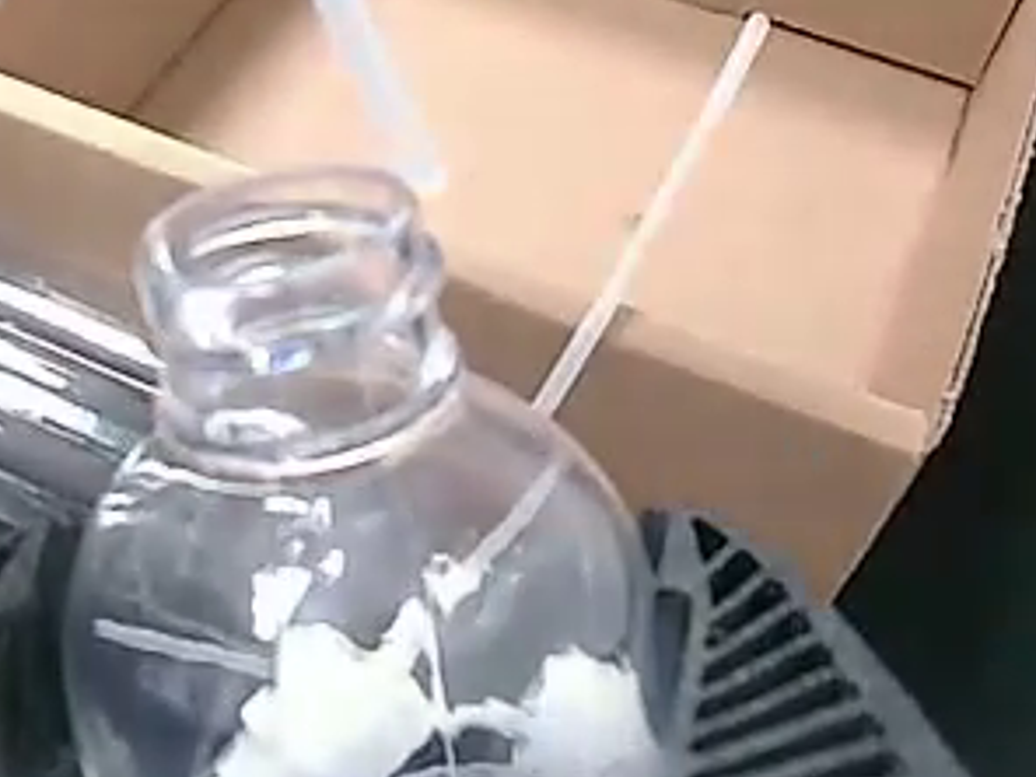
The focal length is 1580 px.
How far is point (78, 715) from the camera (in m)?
0.120
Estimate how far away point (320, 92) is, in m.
0.325
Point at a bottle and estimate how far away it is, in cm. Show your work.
Location: (365, 694)
Edges: (68, 686), (660, 677)
Span in the image = sqrt((660 - 68)^2 + (686 - 677)^2) = 592 px
Actual span ≈ 4.3 cm
Distance = focal length * actual span / span in the image = 1580 * 4.3 / 592 = 11.5 cm
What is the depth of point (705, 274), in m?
0.295
